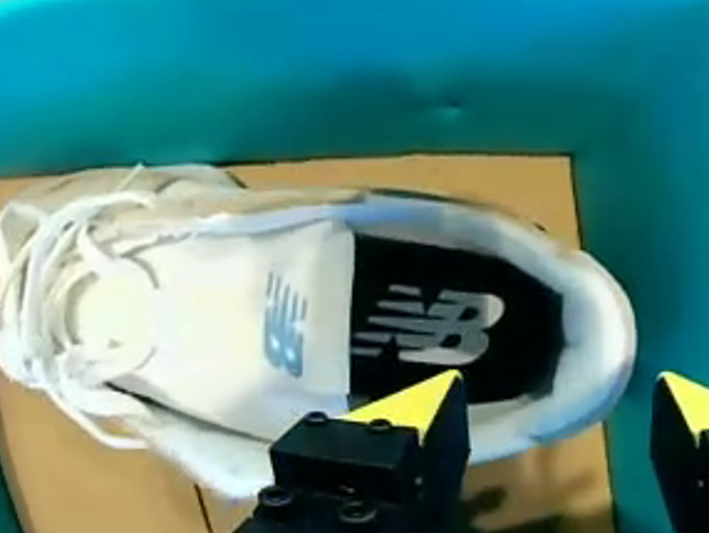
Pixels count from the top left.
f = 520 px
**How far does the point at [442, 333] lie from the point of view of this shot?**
~19.7 cm

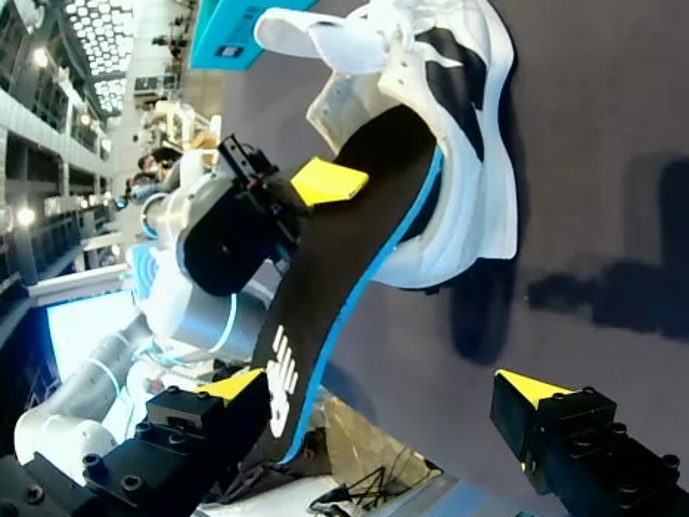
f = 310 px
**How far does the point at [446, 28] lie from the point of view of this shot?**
~16.1 cm

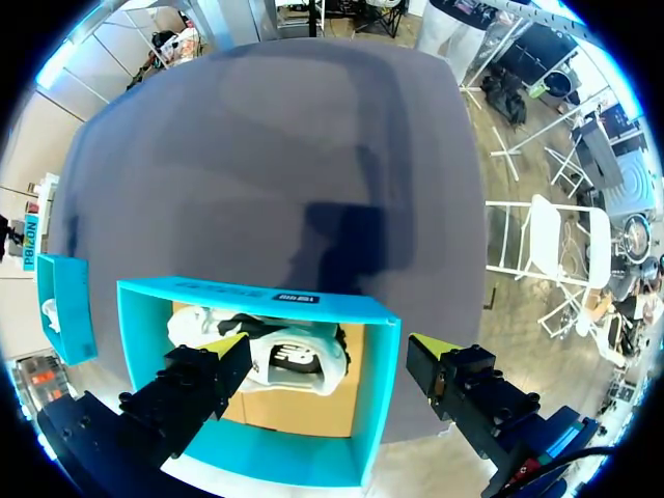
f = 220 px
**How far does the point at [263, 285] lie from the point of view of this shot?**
~33.9 cm

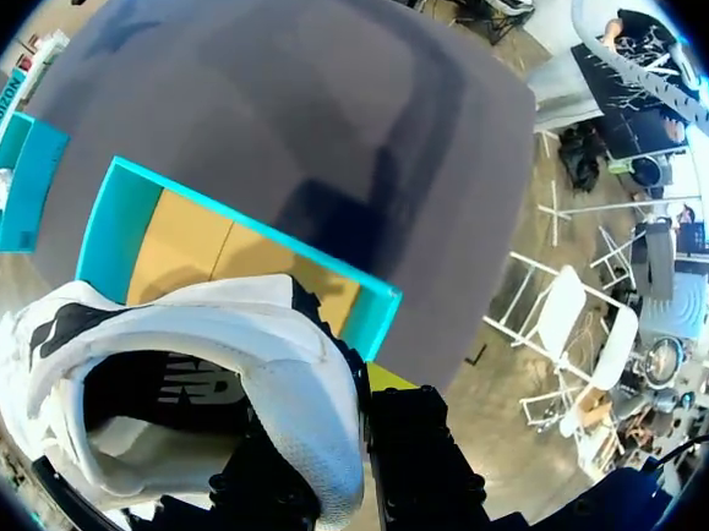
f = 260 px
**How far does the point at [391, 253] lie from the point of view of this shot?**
~39.4 cm

